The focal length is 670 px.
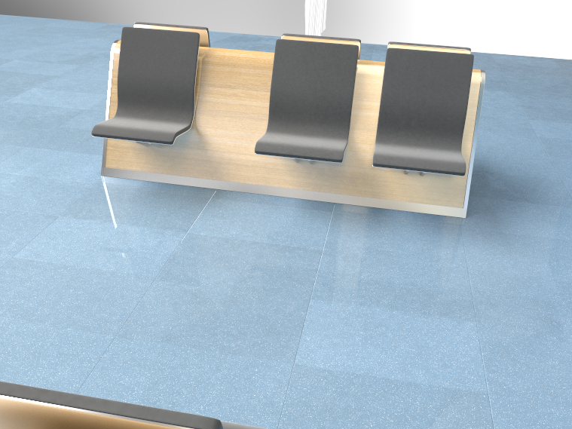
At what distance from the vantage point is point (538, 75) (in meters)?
7.63

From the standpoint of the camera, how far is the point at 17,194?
155 inches

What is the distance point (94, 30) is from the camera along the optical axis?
880 cm

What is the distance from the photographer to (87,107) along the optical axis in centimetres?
561

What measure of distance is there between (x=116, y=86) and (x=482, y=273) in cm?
247

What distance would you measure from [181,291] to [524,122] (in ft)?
13.0

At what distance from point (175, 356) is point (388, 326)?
0.92 metres

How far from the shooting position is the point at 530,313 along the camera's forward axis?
120 inches

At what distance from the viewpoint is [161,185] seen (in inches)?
164

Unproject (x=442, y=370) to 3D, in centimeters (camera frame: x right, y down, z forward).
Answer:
(61, 61, 263)

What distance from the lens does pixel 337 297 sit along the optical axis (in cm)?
308

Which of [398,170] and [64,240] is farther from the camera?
[398,170]

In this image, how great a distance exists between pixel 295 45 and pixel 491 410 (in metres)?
2.40

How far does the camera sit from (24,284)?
3.02 metres

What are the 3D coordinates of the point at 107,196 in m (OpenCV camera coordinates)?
(-1.07, -0.11, 3.97)

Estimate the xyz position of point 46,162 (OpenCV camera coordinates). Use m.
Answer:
(-1.60, -0.35, 4.41)

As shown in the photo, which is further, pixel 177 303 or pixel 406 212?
pixel 406 212

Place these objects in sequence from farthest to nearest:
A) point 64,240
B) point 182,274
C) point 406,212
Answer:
point 406,212
point 64,240
point 182,274

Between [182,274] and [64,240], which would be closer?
[182,274]

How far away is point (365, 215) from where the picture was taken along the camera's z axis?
155 inches

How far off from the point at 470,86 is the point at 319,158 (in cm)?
102

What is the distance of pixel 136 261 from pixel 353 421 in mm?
1443

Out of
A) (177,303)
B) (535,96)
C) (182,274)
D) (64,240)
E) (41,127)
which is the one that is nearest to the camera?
(177,303)
